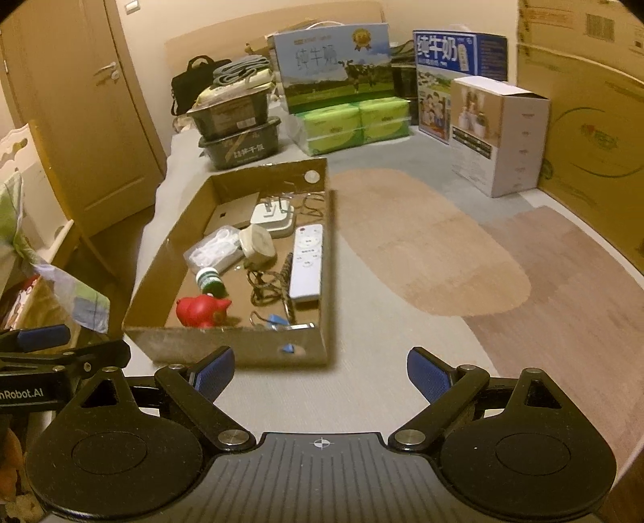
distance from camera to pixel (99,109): 121 centimeters
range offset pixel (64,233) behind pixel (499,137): 52 centimeters
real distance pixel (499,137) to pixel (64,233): 141 centimeters
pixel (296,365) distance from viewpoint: 28 centimeters
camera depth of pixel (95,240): 165 centimeters
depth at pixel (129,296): 118 centimeters
